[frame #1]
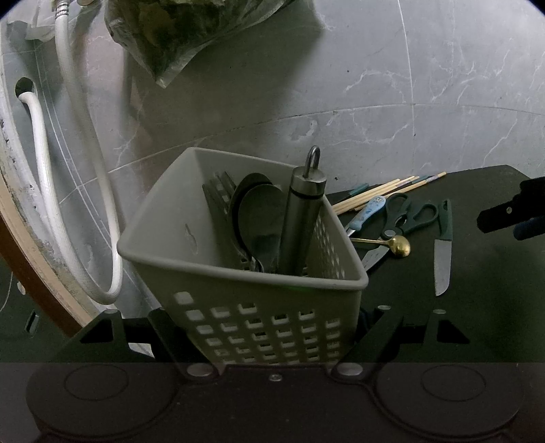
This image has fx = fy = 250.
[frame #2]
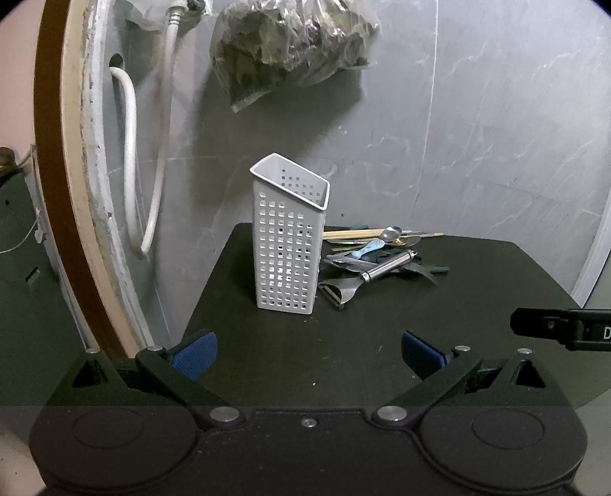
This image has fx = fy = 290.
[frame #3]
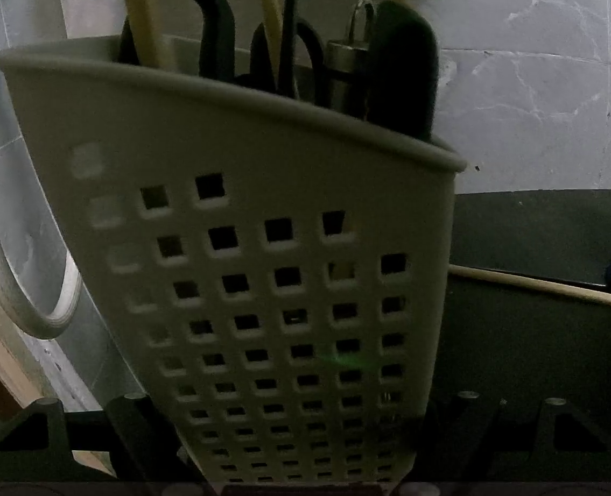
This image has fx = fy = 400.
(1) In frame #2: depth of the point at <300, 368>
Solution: 271 millimeters
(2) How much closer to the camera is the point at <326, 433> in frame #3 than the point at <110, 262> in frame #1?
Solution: 308 millimeters
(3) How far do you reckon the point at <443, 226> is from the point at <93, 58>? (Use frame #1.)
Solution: 560 millimeters
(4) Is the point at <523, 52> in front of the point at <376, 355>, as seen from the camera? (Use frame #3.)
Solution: No
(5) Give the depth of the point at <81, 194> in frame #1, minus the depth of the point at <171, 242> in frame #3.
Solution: 262 millimeters
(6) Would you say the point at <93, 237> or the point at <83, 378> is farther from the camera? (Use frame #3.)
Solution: The point at <83, 378>
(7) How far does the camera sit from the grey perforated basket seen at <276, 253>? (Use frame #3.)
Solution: 77 millimeters
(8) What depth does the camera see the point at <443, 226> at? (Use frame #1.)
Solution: 288 millimeters
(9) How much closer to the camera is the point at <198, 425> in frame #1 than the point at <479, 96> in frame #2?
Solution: 398 millimeters
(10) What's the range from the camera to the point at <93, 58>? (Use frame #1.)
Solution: 239 millimeters
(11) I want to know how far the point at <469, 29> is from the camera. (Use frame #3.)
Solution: 314 millimeters
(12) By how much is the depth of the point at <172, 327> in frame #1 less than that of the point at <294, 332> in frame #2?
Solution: 229 millimeters
